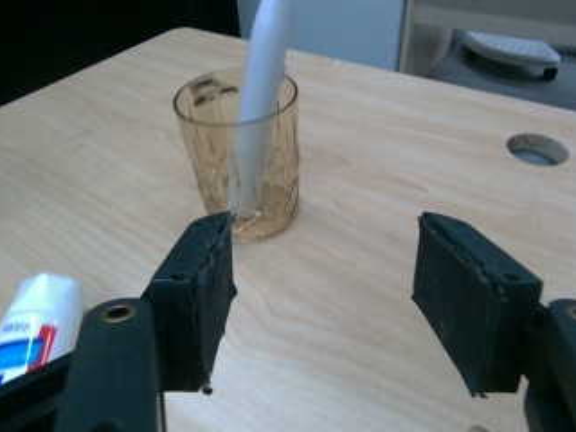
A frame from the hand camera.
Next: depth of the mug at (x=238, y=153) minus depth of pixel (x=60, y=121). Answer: -21.1 centimeters
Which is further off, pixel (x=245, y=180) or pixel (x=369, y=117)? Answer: pixel (x=369, y=117)
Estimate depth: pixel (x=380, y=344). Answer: 22.4 centimeters
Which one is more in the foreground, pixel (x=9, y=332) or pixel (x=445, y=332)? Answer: pixel (x=445, y=332)
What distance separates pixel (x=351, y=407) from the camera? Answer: 20.1 centimeters
